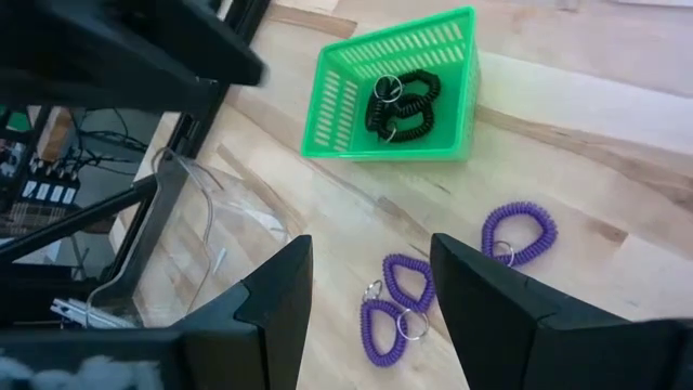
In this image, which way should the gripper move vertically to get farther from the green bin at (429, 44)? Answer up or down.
down
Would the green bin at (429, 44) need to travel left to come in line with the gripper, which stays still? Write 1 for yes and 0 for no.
1
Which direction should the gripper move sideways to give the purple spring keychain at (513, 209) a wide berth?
left
